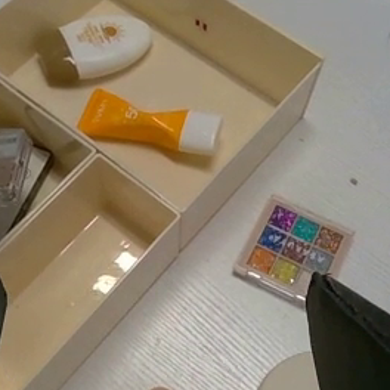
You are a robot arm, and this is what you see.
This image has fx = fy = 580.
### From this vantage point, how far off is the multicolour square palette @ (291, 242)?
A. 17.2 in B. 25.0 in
A

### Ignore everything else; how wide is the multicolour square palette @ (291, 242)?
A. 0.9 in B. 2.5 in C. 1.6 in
B

